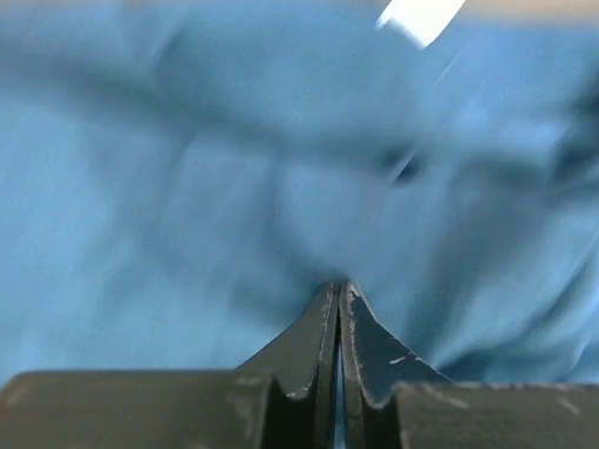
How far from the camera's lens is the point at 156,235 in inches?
5.46

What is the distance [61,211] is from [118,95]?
0.04 meters

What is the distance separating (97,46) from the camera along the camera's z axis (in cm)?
12.6

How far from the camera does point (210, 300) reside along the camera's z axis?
14.5 centimetres

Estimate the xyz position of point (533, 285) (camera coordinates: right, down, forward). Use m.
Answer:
(0.074, 0.019, 0.138)

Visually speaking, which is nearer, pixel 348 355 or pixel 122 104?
pixel 348 355

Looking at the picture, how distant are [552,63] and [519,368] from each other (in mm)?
99

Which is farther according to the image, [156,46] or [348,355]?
[156,46]

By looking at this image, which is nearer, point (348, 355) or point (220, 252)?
point (348, 355)

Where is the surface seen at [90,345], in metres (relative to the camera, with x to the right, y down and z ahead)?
(-0.064, 0.037, 0.145)

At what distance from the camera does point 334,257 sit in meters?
0.14

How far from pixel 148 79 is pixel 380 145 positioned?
0.223ft

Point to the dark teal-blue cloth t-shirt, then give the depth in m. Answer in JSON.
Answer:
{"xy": [165, 164], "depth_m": 0.135}

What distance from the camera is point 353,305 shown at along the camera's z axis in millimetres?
119

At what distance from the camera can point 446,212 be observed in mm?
140

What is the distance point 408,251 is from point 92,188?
0.10 meters

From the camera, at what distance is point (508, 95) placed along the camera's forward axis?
0.440 feet

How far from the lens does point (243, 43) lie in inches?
5.00
